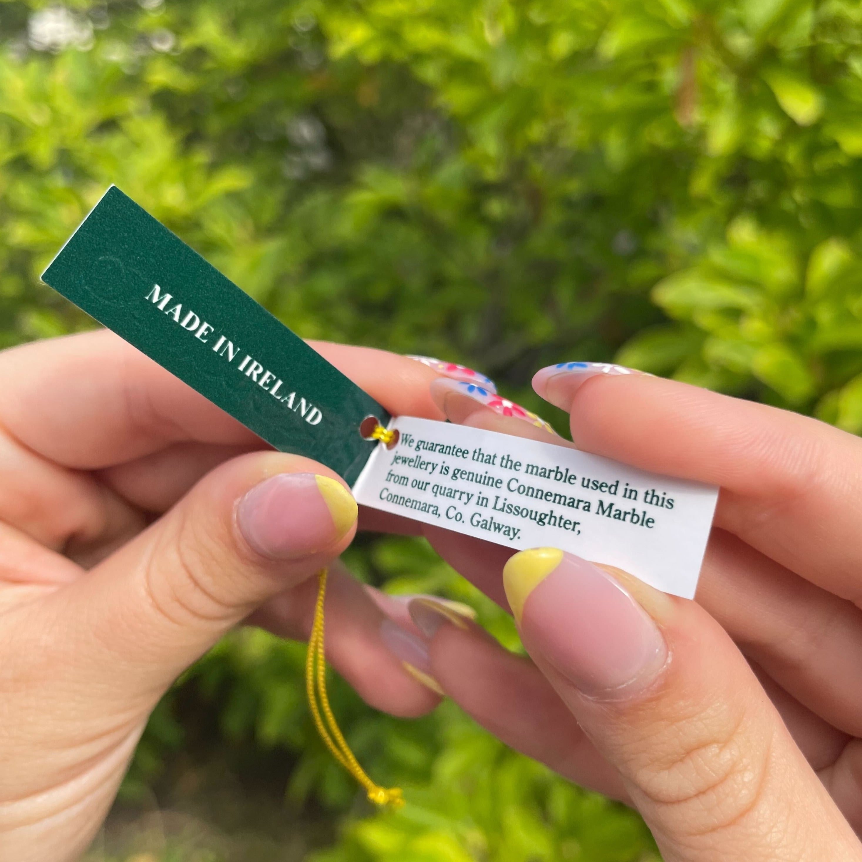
camera to the gold thread loop at (323, 705) distance pls
=> 0.093 m
How far off is the green paper tag at (210, 333) from whoever took this picture?
=> 0.077 m
Judging by depth only, is the spot at pixel (258, 528) nearer to the viewer than the spot at pixel (501, 671)?
=> yes
Depth order question: does the white paper tag at (542, 499) come after the spot at pixel (64, 503) going away from the camera?
=> no
How far does the spot at pixel (681, 402) lie from the point of view of this shot?
=> 0.074 m
